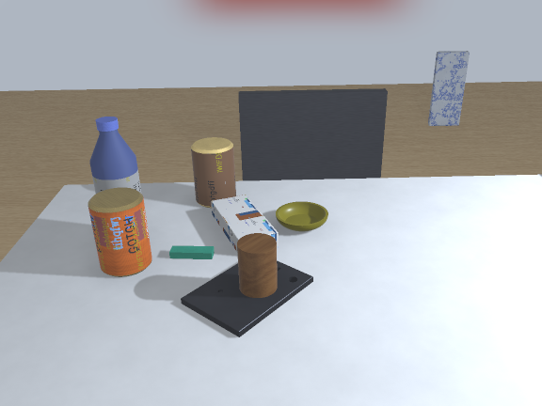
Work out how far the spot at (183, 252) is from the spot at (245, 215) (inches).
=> about 4.8 inches
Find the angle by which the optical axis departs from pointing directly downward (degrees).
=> about 64 deg
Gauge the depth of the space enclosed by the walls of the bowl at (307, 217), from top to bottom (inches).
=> about 0.7 inches
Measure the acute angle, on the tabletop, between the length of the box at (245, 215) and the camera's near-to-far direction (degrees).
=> about 21 deg
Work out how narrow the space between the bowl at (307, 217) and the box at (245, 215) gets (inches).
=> about 0.8 inches
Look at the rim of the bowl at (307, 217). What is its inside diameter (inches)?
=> about 3.1 inches
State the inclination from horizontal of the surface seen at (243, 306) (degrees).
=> about 0 deg
